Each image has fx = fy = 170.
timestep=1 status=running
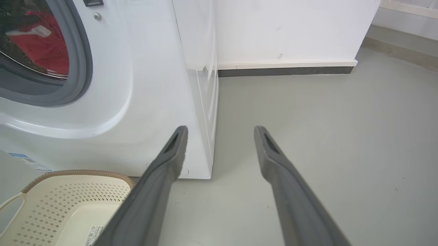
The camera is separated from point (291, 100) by 758 mm.
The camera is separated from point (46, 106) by 336 mm.
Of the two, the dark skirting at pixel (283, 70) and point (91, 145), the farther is the dark skirting at pixel (283, 70).
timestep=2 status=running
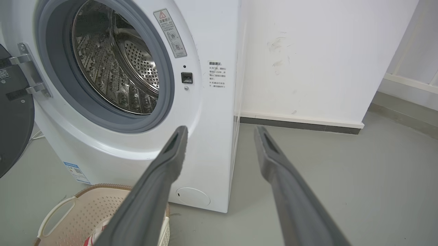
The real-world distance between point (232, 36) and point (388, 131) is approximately 1243 mm.
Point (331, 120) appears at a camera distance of 939 mm.
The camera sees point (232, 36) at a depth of 267 mm.
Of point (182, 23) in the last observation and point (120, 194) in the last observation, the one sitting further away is point (120, 194) in the last observation.
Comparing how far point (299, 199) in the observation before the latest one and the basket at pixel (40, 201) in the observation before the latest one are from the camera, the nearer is point (299, 199) in the observation before the latest one.
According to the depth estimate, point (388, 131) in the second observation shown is 969 mm from the camera.
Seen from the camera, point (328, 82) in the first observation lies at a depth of 826 mm.
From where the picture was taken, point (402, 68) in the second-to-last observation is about 865 mm away.
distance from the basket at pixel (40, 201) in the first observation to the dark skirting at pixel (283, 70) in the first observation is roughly 1037 mm
